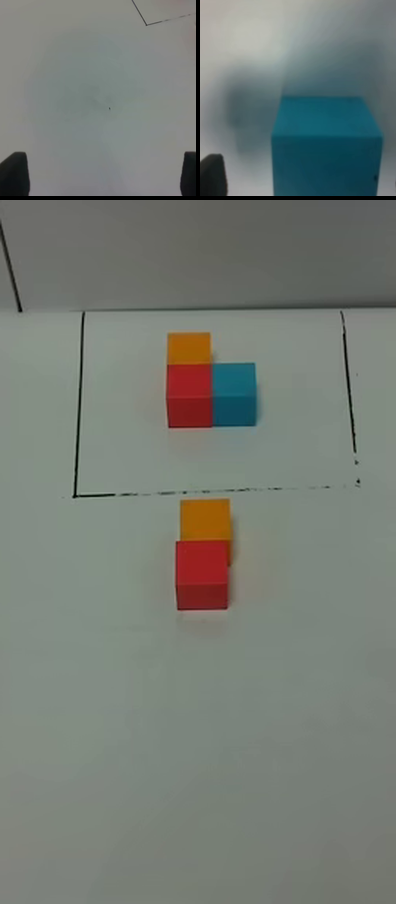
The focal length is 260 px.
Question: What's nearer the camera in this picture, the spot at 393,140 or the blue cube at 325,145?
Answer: the blue cube at 325,145

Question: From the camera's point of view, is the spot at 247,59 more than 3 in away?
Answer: yes

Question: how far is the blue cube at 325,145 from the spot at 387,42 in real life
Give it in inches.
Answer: 2.1 in

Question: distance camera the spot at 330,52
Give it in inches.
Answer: 4.5 in

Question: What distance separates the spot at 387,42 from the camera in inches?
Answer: 4.4 in

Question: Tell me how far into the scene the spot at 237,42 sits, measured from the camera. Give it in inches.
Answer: 4.6 in

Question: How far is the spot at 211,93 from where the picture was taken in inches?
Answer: 4.9 in

